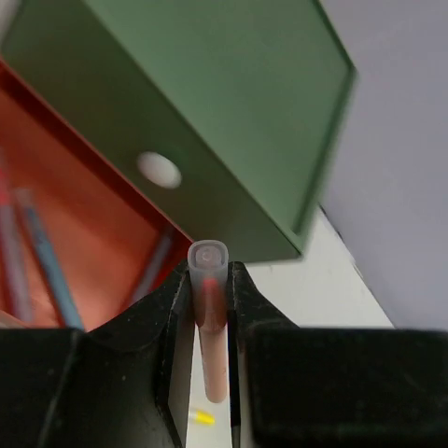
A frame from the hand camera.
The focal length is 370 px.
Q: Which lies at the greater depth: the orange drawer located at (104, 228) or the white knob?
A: It would be the orange drawer.
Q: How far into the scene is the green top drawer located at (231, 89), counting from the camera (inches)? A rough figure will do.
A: 8 inches from the camera.
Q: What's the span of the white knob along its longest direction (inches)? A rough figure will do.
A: I'd say 1 inch.
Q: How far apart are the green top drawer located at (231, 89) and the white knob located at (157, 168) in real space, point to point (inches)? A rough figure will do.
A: Around 2 inches, point to point.
